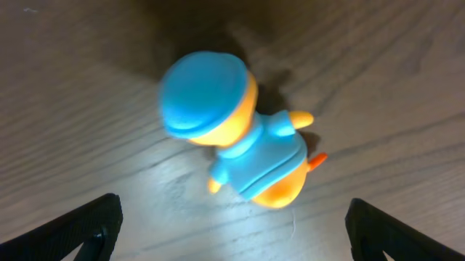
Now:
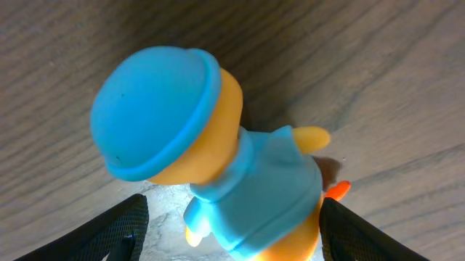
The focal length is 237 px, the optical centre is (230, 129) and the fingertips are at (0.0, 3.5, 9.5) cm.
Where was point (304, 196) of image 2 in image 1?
[293, 157]
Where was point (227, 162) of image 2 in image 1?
[244, 132]
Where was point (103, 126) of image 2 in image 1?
[170, 104]
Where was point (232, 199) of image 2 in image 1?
[248, 155]
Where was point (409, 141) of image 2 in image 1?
[369, 126]
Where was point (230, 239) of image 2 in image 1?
[242, 184]
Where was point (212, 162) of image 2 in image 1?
[235, 131]
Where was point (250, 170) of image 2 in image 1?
[258, 138]
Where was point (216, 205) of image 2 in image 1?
[237, 159]
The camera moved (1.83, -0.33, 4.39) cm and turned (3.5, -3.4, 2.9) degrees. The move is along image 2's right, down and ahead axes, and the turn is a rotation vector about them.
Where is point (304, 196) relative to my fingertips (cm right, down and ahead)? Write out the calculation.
Match in image 1: (293, 157)
Lens distortion: small
Without the rotation = (293, 157) rotated by (-3.5, 3.4, -2.9) degrees = (311, 169)
Shift in y = 169 - 196 = -27 px
Pixels from centre = 169 - 129 = 40 px
Depth = (focal length · move down - pixels from centre · move ahead) / shift = (237 · (-0.33) - 40 · 4.39) / (-27) = (-78.21 - 175.6) / (-27) = -253.81 / (-27) = 9.4 cm
Right of the camera = (x - centre x) · depth / focal length = (304 - 230) · 9.4 / 237 = 2.9 cm
Down from the camera = (y - centre y) · depth / focal length = (196 - 129) · 9.4 / 237 = 2.7 cm
From the fingertips = (right, down, depth) - fingertips = (2.9, 2.7, 9.4) - (0.0, 3.5, 9.5) = (2.9, -0.8, -0.1) cm
Between the fingers? maybe
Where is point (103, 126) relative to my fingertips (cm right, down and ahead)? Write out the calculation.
Match in image 1: (170, 104)
Lens distortion: small
Without the rotation = (170, 104) rotated by (-3.5, 3.4, -2.9) degrees = (184, 121)
Shift in x = 184 - 103 = 81 px
Pixels from centre = 184 - 230 = -46 px
Depth = (focal length · move right - pixels from centre · move ahead) / shift = (237 · 1.83 - (-46) · 4.39) / 81 = (433.71 - (-201.94)) / 81 = 635.65 / 81 = 7.8 cm
Right of the camera = (x - centre x) · depth / focal length = (103 - 230) · 7.8 / 237 = -4.2 cm
Down from the camera = (y - centre y) · depth / focal length = (126 - 129) · 7.8 / 237 = -0.1 cm
From the fingertips = (right, down, depth) - fingertips = (-4.2, -0.1, 7.8) - (0.0, 3.5, 9.5) = (-4.2, -3.6, -1.7) cm
Between the fingers? no
